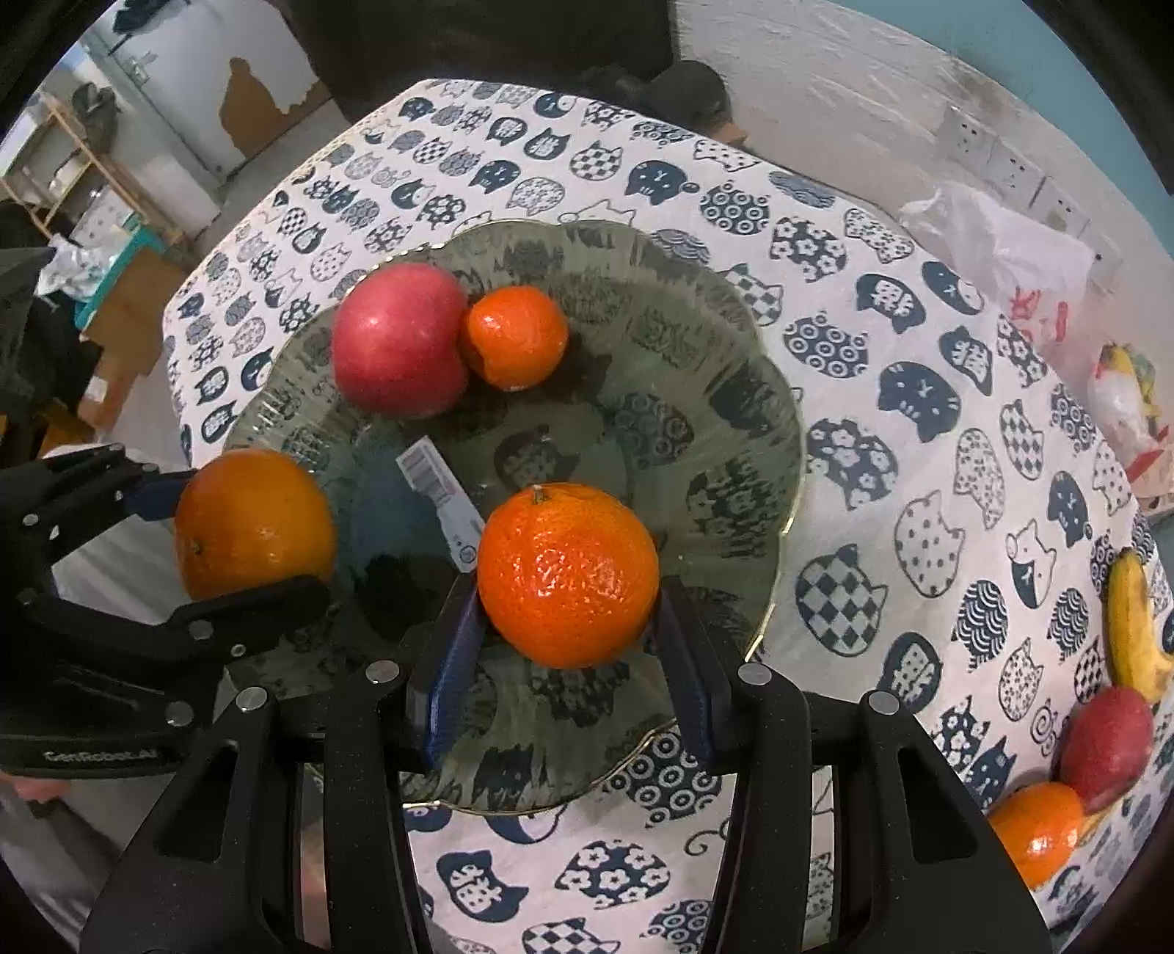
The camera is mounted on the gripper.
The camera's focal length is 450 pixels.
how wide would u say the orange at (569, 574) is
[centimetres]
4.3
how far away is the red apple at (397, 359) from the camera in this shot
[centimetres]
16.4
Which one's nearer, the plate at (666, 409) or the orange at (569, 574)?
orange
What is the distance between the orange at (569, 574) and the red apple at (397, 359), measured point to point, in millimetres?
116
